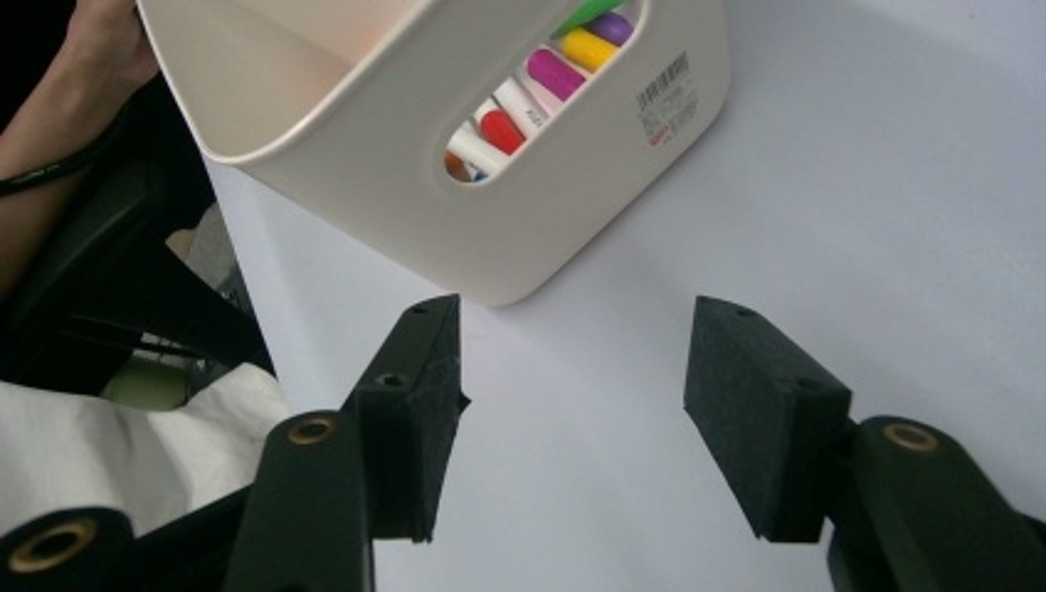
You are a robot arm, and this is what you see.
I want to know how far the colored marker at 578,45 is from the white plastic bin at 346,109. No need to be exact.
181 mm
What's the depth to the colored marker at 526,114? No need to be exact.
286 mm
